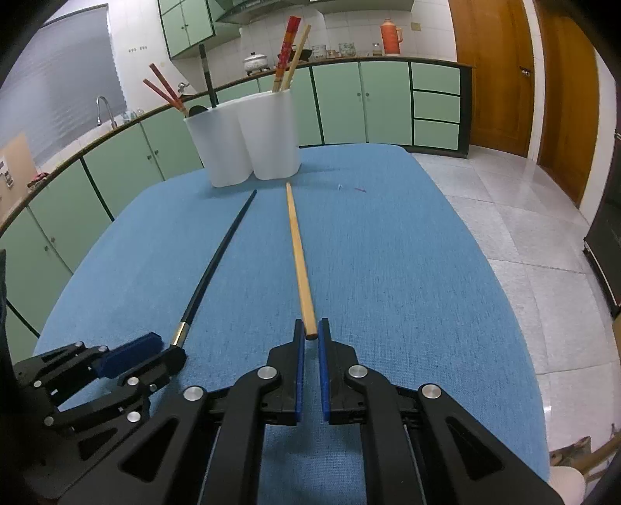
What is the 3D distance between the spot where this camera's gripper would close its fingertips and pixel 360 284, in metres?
0.055

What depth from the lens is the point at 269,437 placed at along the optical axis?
0.100 metres

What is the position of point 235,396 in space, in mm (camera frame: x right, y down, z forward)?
(-24, 41, 64)

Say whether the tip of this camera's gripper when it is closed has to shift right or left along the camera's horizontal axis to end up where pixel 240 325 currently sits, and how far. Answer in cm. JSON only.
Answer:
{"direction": "left", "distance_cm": 4.9}

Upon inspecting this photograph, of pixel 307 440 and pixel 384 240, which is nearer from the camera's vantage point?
pixel 307 440

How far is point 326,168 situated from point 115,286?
0.322 m

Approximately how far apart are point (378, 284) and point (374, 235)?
0.179 feet

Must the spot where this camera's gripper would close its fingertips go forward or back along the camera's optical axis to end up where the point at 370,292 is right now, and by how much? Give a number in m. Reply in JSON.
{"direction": "forward", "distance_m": 0.029}

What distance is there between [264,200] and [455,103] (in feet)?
5.937

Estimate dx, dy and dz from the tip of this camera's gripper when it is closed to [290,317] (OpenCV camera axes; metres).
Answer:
(-0.014, -0.002, 0.026)

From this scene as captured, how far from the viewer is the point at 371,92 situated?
54.28 inches

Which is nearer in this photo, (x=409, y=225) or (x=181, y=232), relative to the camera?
(x=409, y=225)

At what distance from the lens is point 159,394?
0.120m

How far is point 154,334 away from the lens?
0.475 ft

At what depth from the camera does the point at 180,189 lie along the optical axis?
1.246 ft

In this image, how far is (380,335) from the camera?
0.135 m

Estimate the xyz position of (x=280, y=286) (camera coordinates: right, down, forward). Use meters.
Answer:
(-0.023, 0.016, 0.176)

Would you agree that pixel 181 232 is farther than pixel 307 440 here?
Yes

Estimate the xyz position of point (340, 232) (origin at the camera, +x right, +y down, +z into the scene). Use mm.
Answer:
(27, -28, 209)

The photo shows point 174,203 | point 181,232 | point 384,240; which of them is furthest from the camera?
point 174,203

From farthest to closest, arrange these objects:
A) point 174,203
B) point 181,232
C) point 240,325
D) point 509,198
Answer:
point 509,198, point 174,203, point 181,232, point 240,325

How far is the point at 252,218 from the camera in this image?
0.251m

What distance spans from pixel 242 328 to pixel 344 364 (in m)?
0.091

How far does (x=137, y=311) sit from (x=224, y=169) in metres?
0.228

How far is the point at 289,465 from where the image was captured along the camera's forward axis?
0.287 ft

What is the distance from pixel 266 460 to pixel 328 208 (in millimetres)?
223

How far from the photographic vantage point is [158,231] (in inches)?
11.06
